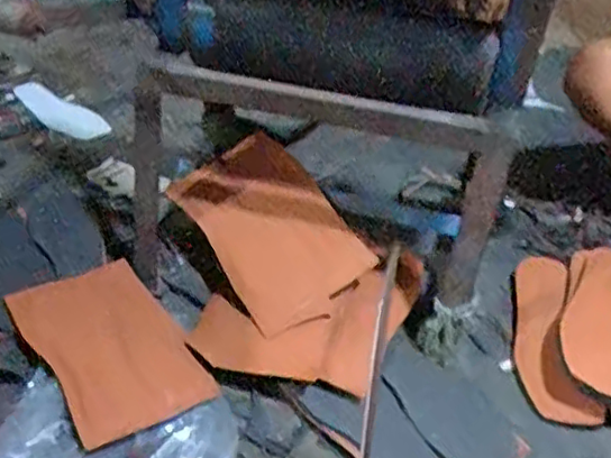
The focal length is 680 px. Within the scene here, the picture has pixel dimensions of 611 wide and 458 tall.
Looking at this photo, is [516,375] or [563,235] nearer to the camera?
[516,375]

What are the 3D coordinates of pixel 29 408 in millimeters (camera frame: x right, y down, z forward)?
(-300, 195, 723)

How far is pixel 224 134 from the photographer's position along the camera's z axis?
0.91m

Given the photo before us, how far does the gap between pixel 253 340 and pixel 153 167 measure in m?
0.30

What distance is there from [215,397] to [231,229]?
218 mm

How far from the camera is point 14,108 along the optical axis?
117.8cm

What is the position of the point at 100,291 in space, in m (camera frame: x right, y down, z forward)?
(-0.244, 0.074, 0.797)

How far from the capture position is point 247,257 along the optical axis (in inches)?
33.08

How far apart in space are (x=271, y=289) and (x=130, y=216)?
25.1 centimetres

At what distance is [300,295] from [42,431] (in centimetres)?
32.2

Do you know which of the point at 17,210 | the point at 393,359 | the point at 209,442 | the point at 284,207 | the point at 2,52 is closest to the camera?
the point at 209,442

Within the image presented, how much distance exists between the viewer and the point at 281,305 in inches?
31.61

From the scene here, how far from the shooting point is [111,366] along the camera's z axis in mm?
737

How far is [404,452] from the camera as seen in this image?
713 mm

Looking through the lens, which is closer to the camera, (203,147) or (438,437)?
(438,437)

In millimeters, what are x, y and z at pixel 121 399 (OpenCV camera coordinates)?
(-198, 183, 720)

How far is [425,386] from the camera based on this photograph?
77.8 centimetres

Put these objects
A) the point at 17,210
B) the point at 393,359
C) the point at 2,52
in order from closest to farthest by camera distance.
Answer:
the point at 393,359 < the point at 17,210 < the point at 2,52

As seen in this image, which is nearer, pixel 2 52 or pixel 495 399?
pixel 495 399

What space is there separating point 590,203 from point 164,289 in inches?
25.45

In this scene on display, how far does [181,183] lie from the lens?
36.33 inches

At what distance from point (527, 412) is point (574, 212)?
15.35 inches

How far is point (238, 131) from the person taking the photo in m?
0.92
